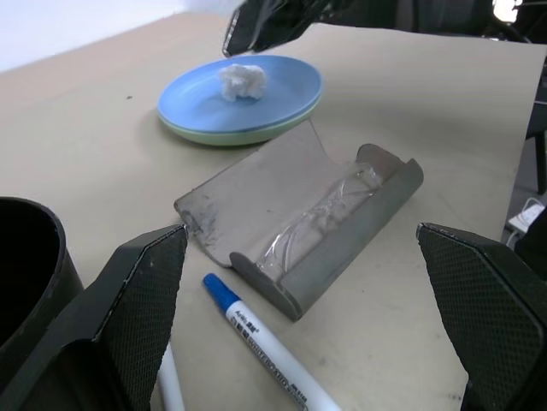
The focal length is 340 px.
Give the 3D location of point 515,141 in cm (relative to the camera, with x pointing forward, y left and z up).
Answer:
(32.9, -24.4, 6.3)

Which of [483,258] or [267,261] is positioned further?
[267,261]

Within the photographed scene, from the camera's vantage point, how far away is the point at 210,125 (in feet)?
1.237

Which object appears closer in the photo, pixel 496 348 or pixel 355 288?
pixel 496 348

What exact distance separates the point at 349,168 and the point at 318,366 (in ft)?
0.536

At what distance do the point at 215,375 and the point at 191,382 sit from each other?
0.013 meters

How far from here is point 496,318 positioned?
2.62 inches

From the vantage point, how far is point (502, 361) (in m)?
0.065

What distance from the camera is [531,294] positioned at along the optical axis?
0.201 ft

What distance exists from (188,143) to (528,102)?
15.56 inches

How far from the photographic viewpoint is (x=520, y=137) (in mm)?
334

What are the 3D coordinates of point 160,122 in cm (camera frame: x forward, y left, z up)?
(41.7, 13.5, 10.3)

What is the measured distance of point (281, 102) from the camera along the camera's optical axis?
0.402m

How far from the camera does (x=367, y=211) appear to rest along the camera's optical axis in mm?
223

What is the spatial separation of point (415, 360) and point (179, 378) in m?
0.129

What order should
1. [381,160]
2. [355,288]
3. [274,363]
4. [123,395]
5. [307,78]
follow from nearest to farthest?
[123,395], [274,363], [355,288], [381,160], [307,78]

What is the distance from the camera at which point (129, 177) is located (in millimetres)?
332

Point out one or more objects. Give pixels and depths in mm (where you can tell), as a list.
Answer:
- clear glasses (318,212)
- crumpled white tissue (239,79): 393 mm
- mint green plate (248,135): 332 mm
